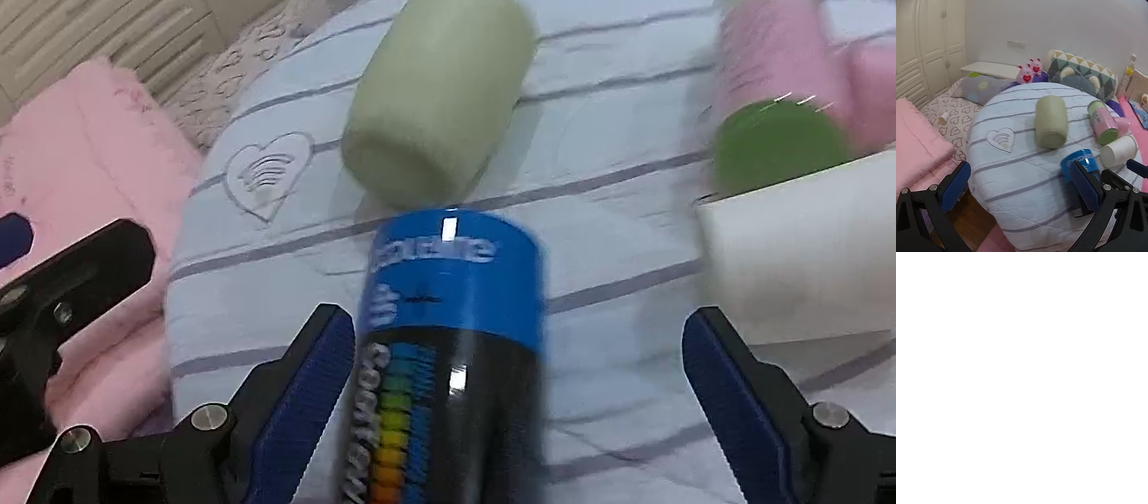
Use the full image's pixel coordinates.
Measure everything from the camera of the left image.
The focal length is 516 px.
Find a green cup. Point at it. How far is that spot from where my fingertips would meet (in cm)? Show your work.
Where the fingertips would meet: at (521, 322), depth ≈ 12.9 cm
Green cup: at (438, 93), depth ≈ 21.2 cm
Forward = object depth − fingertip depth = 21.2 − 12.9 = 8.3 cm
Right of the fingertips ≈ -3.4 cm
Down from the fingertips ≈ -7.3 cm
Total distance = √(forward² + right² + down²) = √(8.3² + (-3.4)² + (-7.3)²) = 11.6 cm
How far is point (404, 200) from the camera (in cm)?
23.6
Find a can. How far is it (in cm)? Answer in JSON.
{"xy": [443, 385], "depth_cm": 12.6}
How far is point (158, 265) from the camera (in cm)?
52.3
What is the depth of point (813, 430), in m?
0.068
